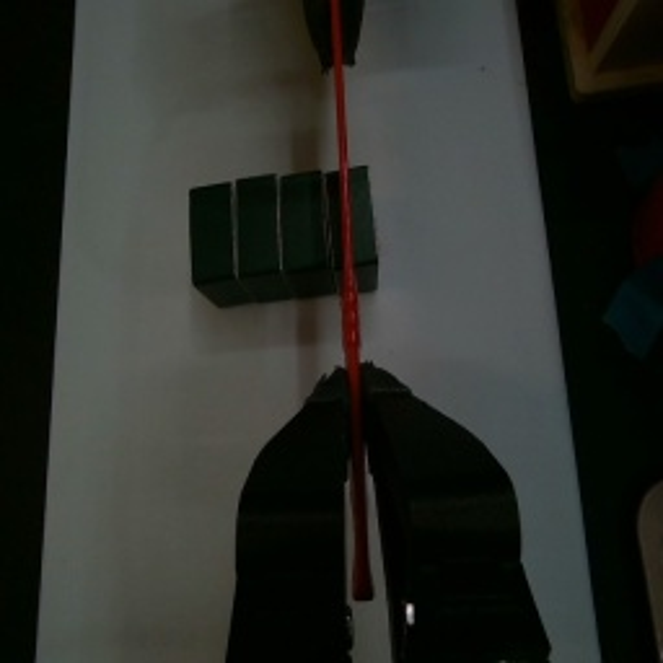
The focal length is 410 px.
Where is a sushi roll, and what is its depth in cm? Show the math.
Position in the image: (270, 234)
Endpoints: (238, 241), (281, 236)
Apparent size = √((281 - 238)² + (241 - 236)²) = 43 px
True size ≈ 2.0 cm
Depth = focal length · true size / apparent size = 410 · 2.0 / 43 = 19.1 cm
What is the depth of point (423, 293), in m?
0.214
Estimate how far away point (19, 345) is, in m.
0.222
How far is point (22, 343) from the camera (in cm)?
22.2
